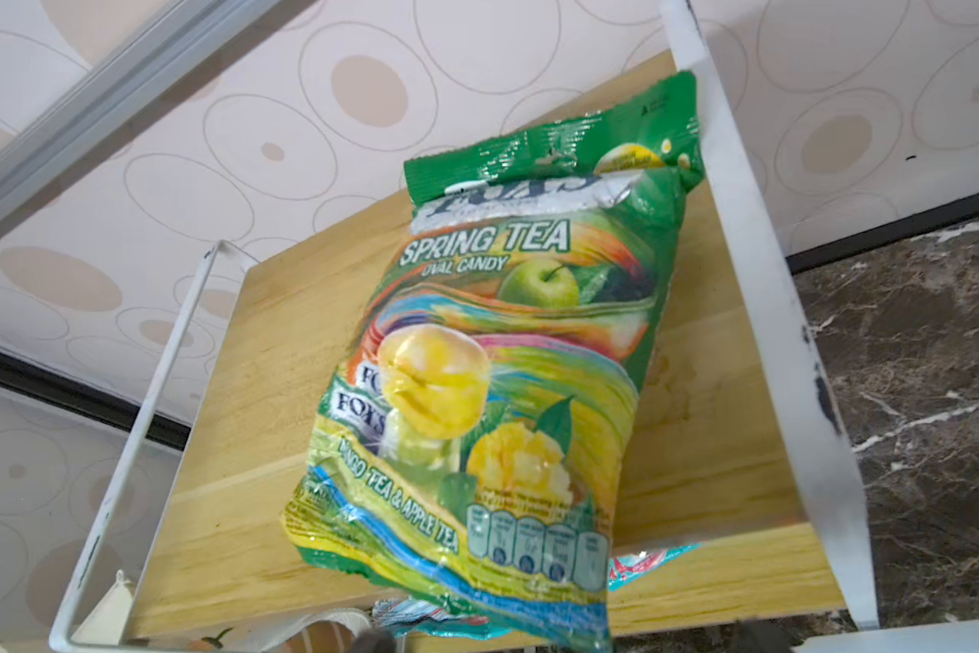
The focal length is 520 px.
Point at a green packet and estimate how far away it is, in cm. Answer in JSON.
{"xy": [455, 494], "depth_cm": 12.7}
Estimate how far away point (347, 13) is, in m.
0.36
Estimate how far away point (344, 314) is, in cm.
25.4
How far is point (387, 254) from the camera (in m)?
0.26
